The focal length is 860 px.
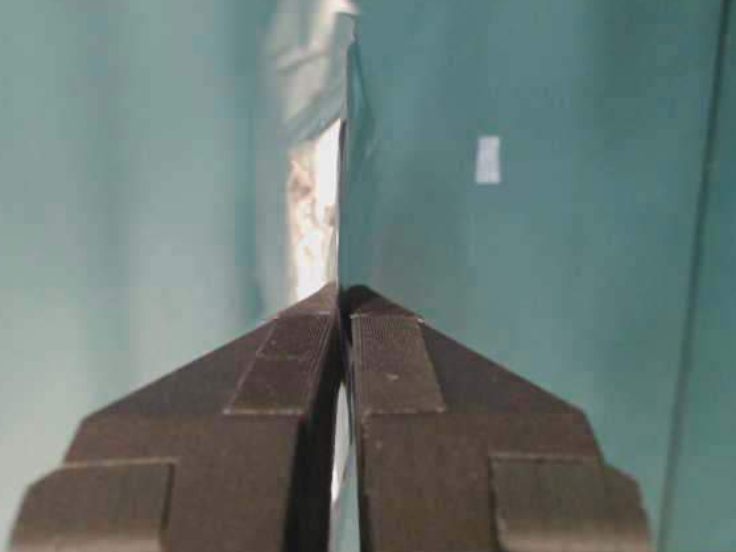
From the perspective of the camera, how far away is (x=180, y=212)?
0.341 meters

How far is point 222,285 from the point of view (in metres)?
0.351

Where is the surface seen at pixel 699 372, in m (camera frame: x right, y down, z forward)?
(0.142, 0.041, 0.370)

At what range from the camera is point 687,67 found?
0.325 metres

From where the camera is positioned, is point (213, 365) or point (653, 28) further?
point (653, 28)

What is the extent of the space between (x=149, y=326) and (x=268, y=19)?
0.441 ft

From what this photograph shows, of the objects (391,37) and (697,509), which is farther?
(697,509)

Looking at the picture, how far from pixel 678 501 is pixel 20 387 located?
0.974ft

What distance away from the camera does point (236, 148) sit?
0.332 m

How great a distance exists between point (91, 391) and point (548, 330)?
0.196 metres

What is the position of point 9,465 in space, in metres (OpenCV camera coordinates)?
(-0.159, 0.084, 0.378)

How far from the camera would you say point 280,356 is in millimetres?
107

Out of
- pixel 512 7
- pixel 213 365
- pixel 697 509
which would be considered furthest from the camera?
pixel 697 509

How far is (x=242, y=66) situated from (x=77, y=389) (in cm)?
15.6

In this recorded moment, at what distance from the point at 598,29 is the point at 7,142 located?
9.00 inches

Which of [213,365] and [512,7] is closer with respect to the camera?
[213,365]

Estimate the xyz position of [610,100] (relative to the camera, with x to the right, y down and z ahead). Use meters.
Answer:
(0.092, -0.067, 0.329)

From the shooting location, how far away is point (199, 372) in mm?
99

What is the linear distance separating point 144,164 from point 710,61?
219mm

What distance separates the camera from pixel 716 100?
12.98 inches

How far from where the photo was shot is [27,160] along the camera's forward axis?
33.2cm

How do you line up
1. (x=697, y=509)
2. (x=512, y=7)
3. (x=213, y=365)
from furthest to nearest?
1. (x=697, y=509)
2. (x=512, y=7)
3. (x=213, y=365)

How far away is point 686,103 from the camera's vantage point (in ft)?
1.082
